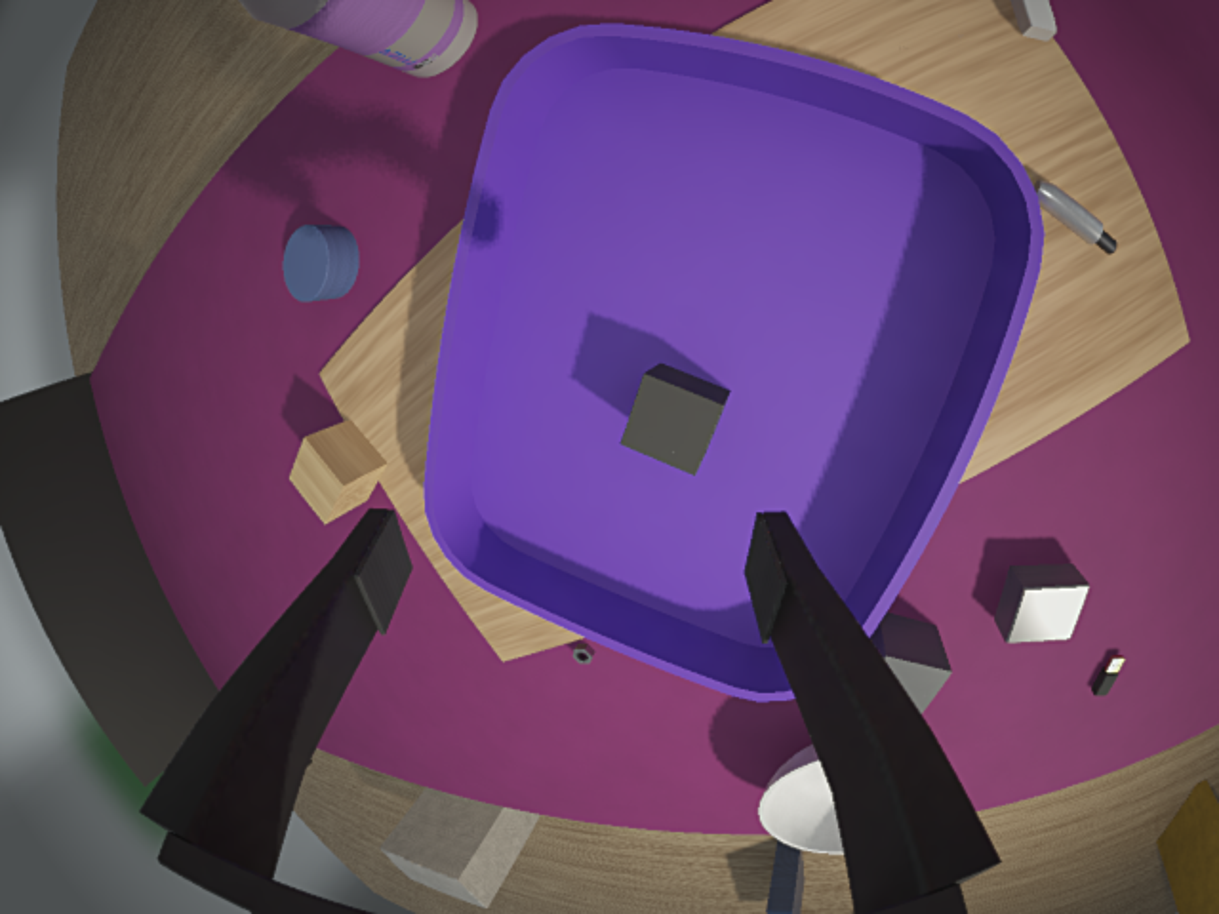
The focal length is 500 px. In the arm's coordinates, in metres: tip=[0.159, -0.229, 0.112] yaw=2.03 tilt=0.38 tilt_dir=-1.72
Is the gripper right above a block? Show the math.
Block: at (675, 417)
Spot straight below the gripper: (674, 420)
Error right in the picture ≈ 0.000 m
Error up in the picture ≈ 0.001 m
Picture right, in the arm's axes = (cos(yaw), sin(yaw)) = (cos(2.03), sin(2.03)) = (-0.443, 0.896)
Picture up, in the arm's axes = (-sin(yaw), cos(yaw)) = (-0.896, -0.443)
Move = error right · picture right + error up · picture up = 0.000 · (-0.443, 0.896) + 0.001 · (-0.896, -0.443) = (-0.001, 0.000) m
New position = tip + move = (0.159, -0.229) + (-0.001, 0.000) = (0.158, -0.229) m
Length of the move = √((-0.001)² + 0.000²) = 0.001 m
Lined up (within 0.02 m)? 0.001 < 0.02, so yes
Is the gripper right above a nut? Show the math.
Nut: at (583, 657)
Spot straight below the gripper: (674, 420)
Error right in the picture ≈ -0.061 m
Error up in the picture ≈ -0.182 m
Picture right, in the arm's axes = (cos(yaw), sin(yaw)) = (cos(2.03), sin(2.03)) = (-0.443, 0.896)
Picture up, in the arm's axes = (-sin(yaw), cos(yaw)) = (-0.896, -0.443)
Move = error right · picture right + error up · picture up = -0.061 · (-0.443, 0.896) + (-0.182) · (-0.896, -0.443) = (0.190, 0.026) m
New position = tip + move = (0.159, -0.229) + (0.190, 0.026) = (0.349, -0.203) m
Length of the move = √(0.190² + 0.026²) = 0.192 m
Lined up (within 0.02 m)? 0.192 ≥ 0.02, so no
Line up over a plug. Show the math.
Plug: at (1073, 216)
Spot straight below the gripper: (674, 420)
Error right in the picture ≈ 0.188 m
Error up in the picture ≈ 0.114 m
Picture right, in the arm's axes = (cos(yaw), sin(yaw)) = (cos(2.03), sin(2.03)) = (-0.443, 0.896)
Picture up, in the arm's axes = (-sin(yaw), cos(yaw)) = (-0.896, -0.443)
Move = error right · picture right + error up · picture up = 0.188 · (-0.443, 0.896) + 0.114 · (-0.896, -0.443) = (-0.185, 0.118) m
New position = tip + move = (0.159, -0.229) + (-0.185, 0.118) = (-0.026, -0.111) m
Length of the move = √((-0.185)² + 0.118²) = 0.219 m
Lined up before the move (within 0.02 m)? 0.219 ≥ 0.02, so no
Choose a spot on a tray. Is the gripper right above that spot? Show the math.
Tray: at (734, 280)
Spot straight below the gripper: (674, 420)
Error right in the picture ≈ 0.020 m
Error up in the picture ≈ 0.061 m
Picture right, in the arm's axes = (cos(yaw), sin(yaw)) = (cos(2.03), sin(2.03)) = (-0.443, 0.896)
Picture up, in the arm's axes = (-sin(yaw), cos(yaw)) = (-0.896, -0.443)
Move = error right · picture right + error up · picture up = 0.020 · (-0.443, 0.896) + 0.061 · (-0.896, -0.443) = (-0.064, -0.009) m
New position = tip + move = (0.159, -0.229) + (-0.064, -0.009) = (0.095, -0.238) m
Length of the move = √((-0.064)² + (-0.009)²) = 0.065 m
Lined up (within 0.02 m)? 0.065 ≥ 0.02, so no
